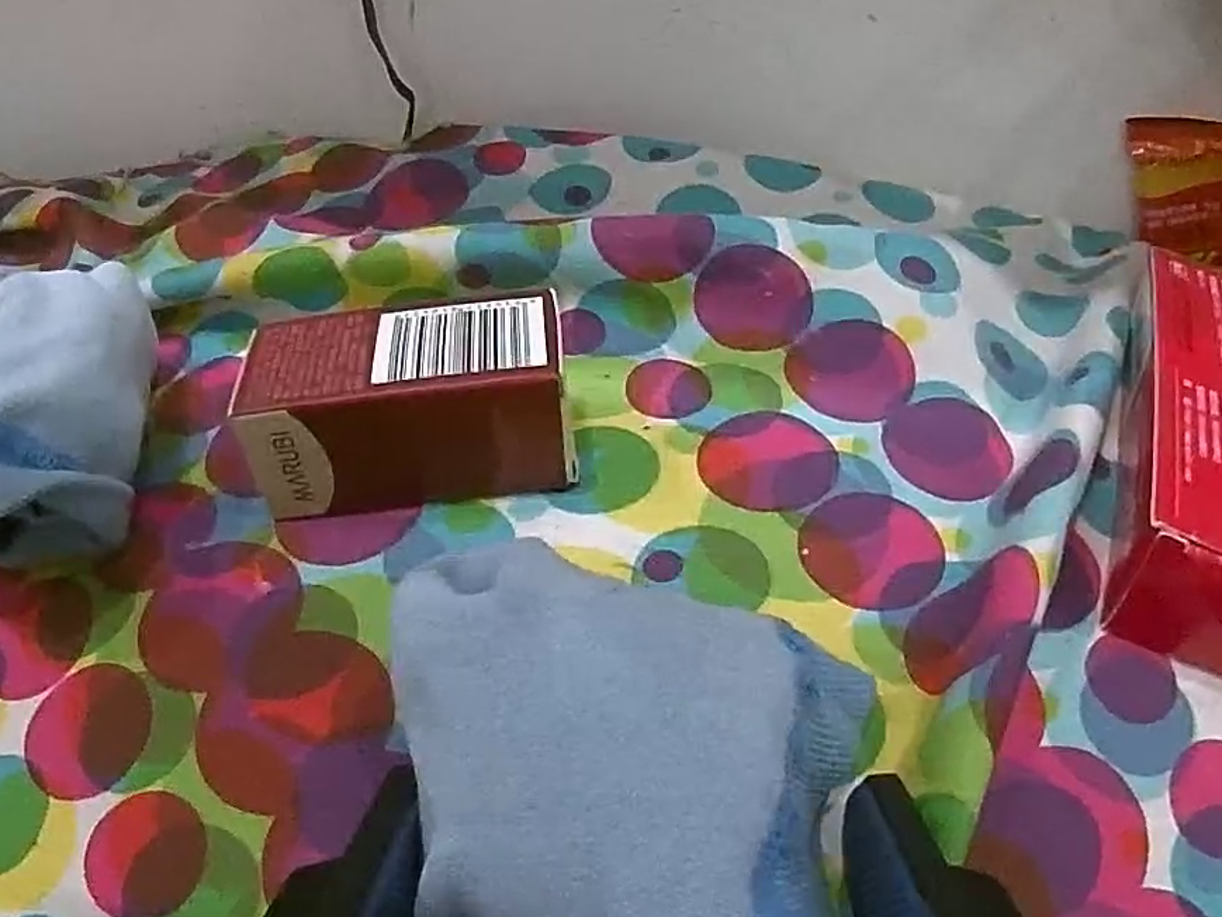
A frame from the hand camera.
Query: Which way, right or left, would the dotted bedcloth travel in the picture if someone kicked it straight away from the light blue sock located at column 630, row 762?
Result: Right
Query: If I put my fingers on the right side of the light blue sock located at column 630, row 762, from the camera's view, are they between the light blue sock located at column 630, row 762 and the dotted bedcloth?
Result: Yes
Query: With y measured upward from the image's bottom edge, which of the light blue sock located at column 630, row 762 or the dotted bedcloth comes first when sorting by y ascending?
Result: The light blue sock
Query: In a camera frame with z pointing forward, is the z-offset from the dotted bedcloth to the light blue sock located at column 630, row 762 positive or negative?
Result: Negative
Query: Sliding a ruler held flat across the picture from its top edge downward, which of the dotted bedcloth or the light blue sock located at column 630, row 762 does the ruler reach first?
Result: The dotted bedcloth
